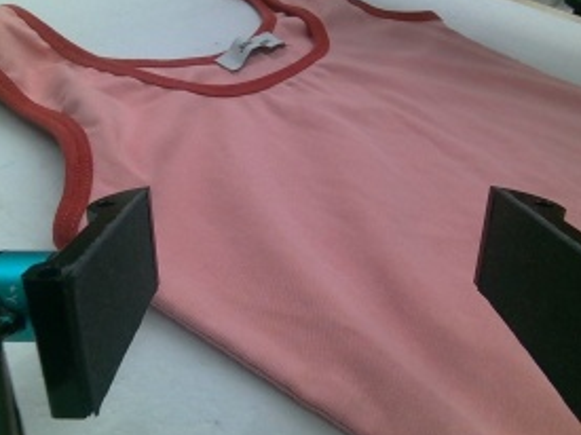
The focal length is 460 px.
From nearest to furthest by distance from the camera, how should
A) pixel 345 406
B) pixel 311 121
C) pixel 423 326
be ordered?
pixel 345 406 < pixel 423 326 < pixel 311 121

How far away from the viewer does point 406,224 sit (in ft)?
0.611

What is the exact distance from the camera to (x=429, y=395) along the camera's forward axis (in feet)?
0.426

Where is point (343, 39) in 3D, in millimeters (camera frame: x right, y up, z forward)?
(37, 124, 316)

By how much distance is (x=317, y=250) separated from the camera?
0.545 ft

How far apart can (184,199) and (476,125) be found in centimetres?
17.4

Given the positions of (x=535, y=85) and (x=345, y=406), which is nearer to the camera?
(x=345, y=406)

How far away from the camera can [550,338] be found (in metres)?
0.082

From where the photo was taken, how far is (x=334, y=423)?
0.398 feet

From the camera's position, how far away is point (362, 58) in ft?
0.982

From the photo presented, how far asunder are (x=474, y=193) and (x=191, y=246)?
13.3 cm

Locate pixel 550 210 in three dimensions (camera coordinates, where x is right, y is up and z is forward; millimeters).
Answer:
(50, 1, 90)

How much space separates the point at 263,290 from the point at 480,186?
0.126m

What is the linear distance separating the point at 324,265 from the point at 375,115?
12.0cm

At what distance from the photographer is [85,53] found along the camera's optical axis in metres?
0.230

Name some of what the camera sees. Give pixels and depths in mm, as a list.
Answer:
- neck label (248,53): 276 mm

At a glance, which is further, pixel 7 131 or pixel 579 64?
pixel 579 64

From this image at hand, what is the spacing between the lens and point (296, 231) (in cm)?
17.1
